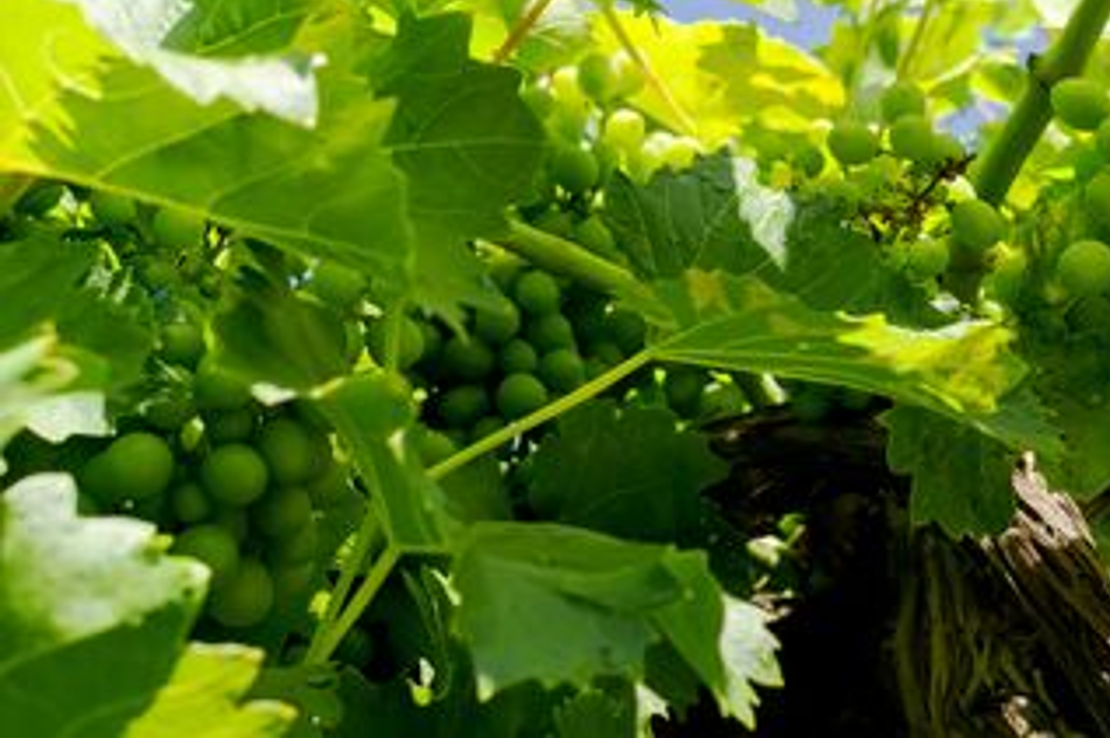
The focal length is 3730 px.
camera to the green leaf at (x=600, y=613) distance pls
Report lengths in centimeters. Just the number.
69.2
